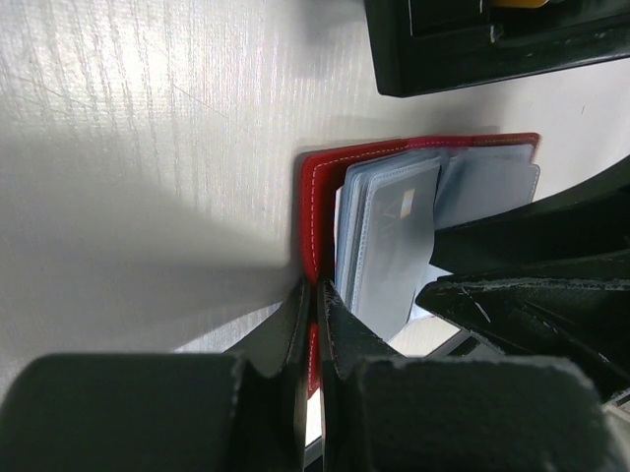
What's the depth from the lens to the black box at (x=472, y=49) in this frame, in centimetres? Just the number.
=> 9.0
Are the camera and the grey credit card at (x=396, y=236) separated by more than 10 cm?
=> yes
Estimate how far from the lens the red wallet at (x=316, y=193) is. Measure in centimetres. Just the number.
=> 12.5
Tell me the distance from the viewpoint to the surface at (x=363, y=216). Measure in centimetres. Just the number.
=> 13.6
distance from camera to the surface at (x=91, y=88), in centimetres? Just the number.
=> 7.5
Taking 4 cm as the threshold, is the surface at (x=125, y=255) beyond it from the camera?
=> yes
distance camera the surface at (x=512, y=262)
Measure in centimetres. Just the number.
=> 17.1
